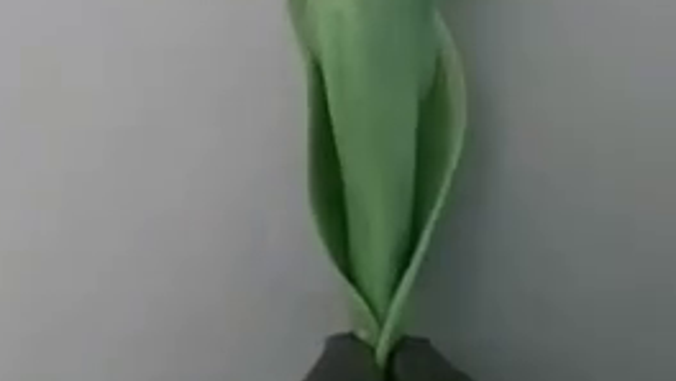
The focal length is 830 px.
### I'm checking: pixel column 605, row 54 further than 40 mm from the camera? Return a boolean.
true

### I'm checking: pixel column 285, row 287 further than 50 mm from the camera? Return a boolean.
true

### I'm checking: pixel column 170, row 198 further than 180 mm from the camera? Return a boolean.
false

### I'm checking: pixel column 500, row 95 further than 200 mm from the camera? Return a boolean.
false

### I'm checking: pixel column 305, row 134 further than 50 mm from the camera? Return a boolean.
true

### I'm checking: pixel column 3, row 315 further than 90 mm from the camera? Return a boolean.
true

